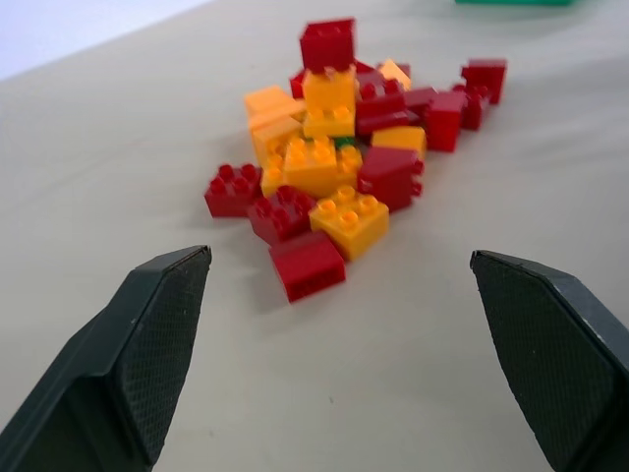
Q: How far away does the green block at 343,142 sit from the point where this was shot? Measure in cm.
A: Around 23.6 cm.
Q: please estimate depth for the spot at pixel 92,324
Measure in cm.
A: Roughly 6.3 cm.
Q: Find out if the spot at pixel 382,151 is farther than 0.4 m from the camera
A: No
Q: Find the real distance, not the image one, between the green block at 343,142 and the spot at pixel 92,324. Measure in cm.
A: It's about 19.5 cm.
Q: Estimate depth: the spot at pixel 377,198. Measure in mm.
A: Somewhere near 213 mm.
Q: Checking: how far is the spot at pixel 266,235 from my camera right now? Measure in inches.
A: Its depth is about 8.5 in.
